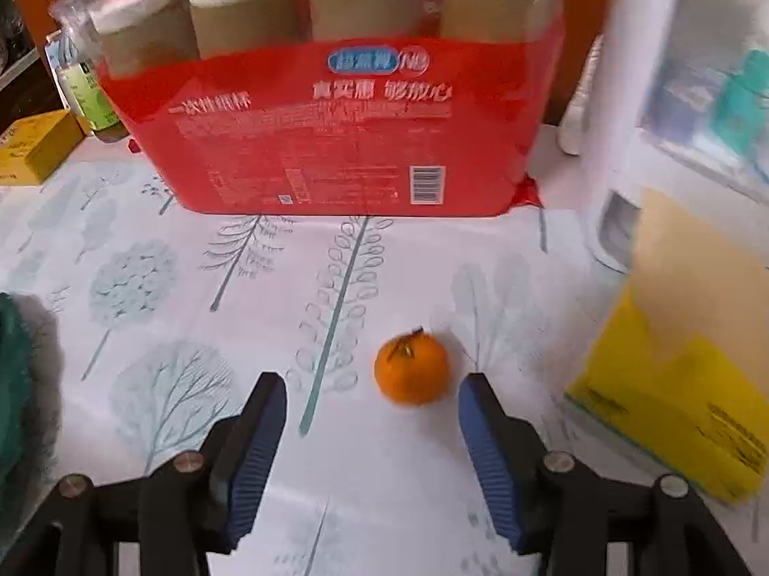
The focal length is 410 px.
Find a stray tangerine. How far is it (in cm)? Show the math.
Location: (411, 367)
Opposite edges: (376, 382), (450, 357)
Size in the image = sqrt((450 - 376)^2 + (382 - 357)^2) = 78 px
Actual size ≈ 4.0 cm
Distance from the camera = focal length * actual size / size in the image = 410 * 4.0 / 78 = 21.0 cm
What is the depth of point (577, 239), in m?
0.28
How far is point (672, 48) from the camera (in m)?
0.14
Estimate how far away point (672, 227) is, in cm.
16.4
